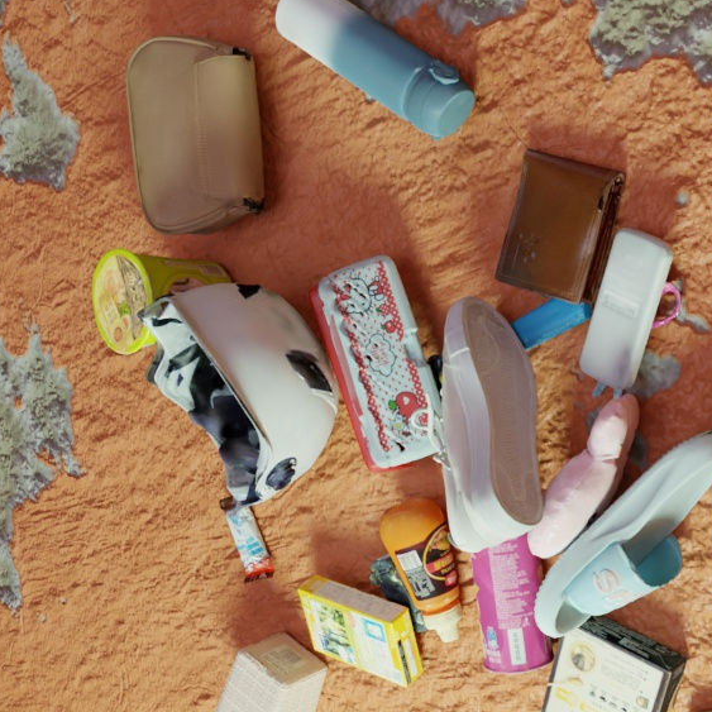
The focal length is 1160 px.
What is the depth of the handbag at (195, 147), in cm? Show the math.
Endpoints: (187, 37), (204, 233)
Physical span ≈ 20.8 cm
Apparent span = sqrt((204 - 187)^2 + (233 - 37)^2) = 197 px
Distance = focal length * physical span / apparent span = 1160 * 20.8 / 197 = 122.5 cm
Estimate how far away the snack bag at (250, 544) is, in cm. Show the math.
Endpoints: (230, 497), (256, 580)
Physical span ≈ 10.0 cm
Apparent span = sqrt((256 - 230)^2 + (580 - 497)^2) = 87 px
Distance = focal length * physical span / apparent span = 1160 * 10.0 / 87 = 133.3 cm
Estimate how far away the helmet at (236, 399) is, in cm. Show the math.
Endpoints: (179, 291), (305, 473)
Physical span ≈ 22.5 cm
Apparent span = sqrt((305 - 179)^2 + (473 - 291)^2) = 221 px
Distance = focal length * physical span / apparent span = 1160 * 22.5 / 221 = 118.1 cm
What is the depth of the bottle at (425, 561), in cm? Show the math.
Endpoints: (404, 501), (451, 642)
Physical span ≈ 15.0 cm
Apparent span = sqrt((451 - 404)^2 + (642 - 501)^2) = 149 px
Distance = focal length * physical span / apparent span = 1160 * 15.0 / 149 = 116.8 cm
